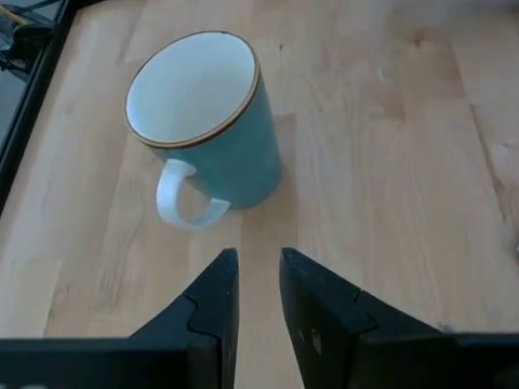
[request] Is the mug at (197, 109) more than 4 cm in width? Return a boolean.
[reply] True
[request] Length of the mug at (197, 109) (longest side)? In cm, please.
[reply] ~13.4 cm.
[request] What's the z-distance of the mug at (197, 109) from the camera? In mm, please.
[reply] ~213 mm.
